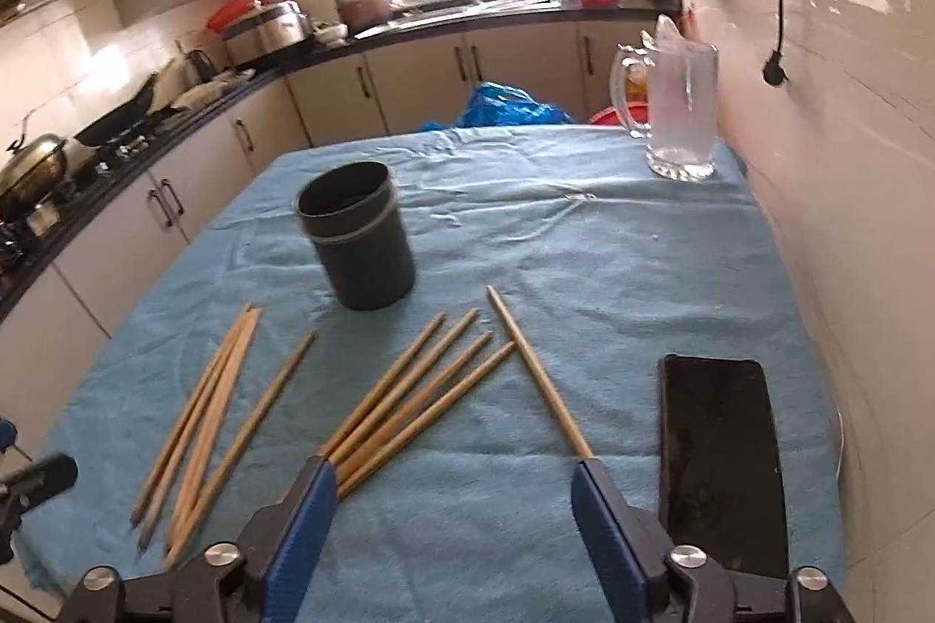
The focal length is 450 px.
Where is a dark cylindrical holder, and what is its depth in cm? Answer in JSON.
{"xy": [348, 211], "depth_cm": 30.3}
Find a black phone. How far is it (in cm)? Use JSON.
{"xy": [720, 501], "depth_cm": 20.3}
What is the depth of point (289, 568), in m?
0.079
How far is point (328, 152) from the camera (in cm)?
66.2
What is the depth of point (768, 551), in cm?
17.5
